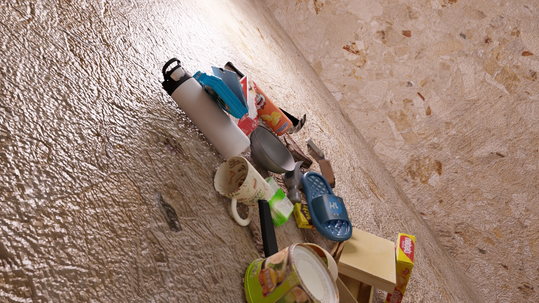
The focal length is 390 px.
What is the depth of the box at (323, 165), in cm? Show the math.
Opposite edges: (307, 138), (335, 184)
Actual size across the view ≈ 16.8 cm
Size in pixels = √((335 − 307)² + (184 − 138)²) = 54 px
Depth = focal length × actual size ÷ size in pixels = 390 × 16.8 ÷ 54 = 121.3 cm
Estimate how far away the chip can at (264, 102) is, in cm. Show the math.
Opposite edges: (239, 79), (287, 130)
Actual size across the view ≈ 21.9 cm
Size in pixels = √((287 − 239)² + (130 − 79)²) = 70 px
Depth = focal length × actual size ÷ size in pixels = 390 × 21.9 ÷ 70 = 122.0 cm
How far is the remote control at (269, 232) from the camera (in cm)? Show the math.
Opposite edges: (263, 199), (271, 255)
Actual size across the view ≈ 10.6 cm
Size in pixels = √((271 − 263)² + (255 − 199)²) = 57 px
Depth = focal length × actual size ÷ size in pixels = 390 × 10.6 ÷ 57 = 72.5 cm
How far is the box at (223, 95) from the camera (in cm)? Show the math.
Opposite edges: (198, 70), (240, 118)
Actual size across the view ≈ 14.4 cm
Size in pixels = √((240 − 198)² + (118 − 70)²) = 64 px
Depth = focal length × actual size ÷ size in pixels = 390 × 14.4 ÷ 64 = 87.8 cm
